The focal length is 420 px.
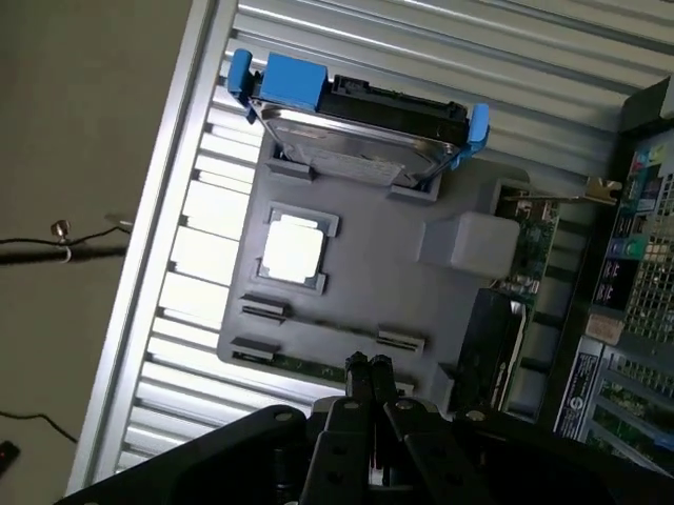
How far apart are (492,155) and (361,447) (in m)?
0.304

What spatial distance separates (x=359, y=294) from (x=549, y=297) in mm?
156

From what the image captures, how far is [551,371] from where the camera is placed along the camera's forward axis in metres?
0.328

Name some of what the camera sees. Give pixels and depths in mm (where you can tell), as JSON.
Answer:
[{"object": "ram", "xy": [297, 361], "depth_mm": 335}, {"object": "CPU", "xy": [292, 251], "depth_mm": 320}, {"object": "cable", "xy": [39, 241]}, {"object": "grey parts holder", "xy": [358, 254], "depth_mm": 333}]

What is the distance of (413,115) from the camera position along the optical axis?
0.184m

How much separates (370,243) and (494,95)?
0.158m

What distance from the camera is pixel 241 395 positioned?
13.60 inches

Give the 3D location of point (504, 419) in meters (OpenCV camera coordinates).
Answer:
(0.042, 0.040, 0.101)

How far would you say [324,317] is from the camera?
335 mm

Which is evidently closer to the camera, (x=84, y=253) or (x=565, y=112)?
(x=565, y=112)

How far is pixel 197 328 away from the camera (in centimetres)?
34.5

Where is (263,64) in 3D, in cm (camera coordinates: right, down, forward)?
(-6.0, -15.9, 33.9)

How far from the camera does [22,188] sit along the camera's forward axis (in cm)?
114.7

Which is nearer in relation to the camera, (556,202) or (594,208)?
(556,202)

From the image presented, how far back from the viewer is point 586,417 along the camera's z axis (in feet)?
1.048

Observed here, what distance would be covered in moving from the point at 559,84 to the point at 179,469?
377mm

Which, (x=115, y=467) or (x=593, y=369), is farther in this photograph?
(x=115, y=467)

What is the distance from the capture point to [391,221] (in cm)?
33.1
